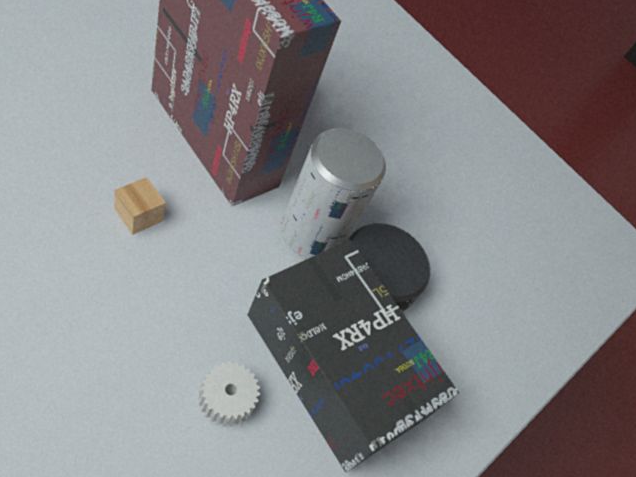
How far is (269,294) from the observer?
0.536 m

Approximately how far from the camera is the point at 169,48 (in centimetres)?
62.5

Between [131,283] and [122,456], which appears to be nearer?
[122,456]

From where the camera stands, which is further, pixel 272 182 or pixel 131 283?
pixel 272 182

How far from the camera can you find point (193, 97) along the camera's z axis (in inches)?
24.56

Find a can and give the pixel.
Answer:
(332,191)

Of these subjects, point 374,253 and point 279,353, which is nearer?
point 279,353

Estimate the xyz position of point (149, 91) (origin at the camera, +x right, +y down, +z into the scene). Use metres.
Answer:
(-0.175, -0.153, 0.698)

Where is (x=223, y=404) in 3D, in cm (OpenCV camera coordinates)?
(-7.3, 12.9, 52.1)

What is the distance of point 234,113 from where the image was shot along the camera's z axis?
1.876 feet

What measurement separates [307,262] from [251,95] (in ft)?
0.470

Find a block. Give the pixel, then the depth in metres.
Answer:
(139,205), 0.586 metres

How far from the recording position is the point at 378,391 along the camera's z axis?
512 mm

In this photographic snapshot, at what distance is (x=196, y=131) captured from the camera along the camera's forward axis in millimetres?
647

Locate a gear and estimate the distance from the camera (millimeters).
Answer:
[226, 403], 522 millimeters

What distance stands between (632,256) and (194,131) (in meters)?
0.504

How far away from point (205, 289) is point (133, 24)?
0.336m

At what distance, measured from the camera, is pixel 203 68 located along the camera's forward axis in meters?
0.586

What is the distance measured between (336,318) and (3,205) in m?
0.308

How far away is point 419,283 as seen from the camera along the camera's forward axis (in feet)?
2.023

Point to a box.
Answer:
(348, 352)
